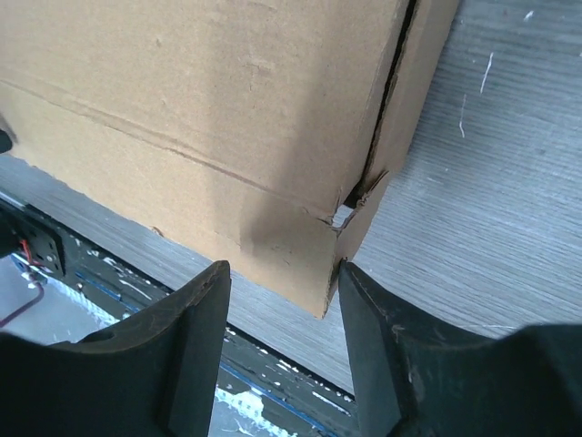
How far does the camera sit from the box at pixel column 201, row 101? 12.9 centimetres
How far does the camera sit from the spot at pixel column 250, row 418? 41.3 centimetres
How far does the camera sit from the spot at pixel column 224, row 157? 13.4 centimetres
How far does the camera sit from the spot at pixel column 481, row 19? 15.4 centimetres
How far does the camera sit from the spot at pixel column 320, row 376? 32.1 centimetres
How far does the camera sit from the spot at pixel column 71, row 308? 52.2 centimetres
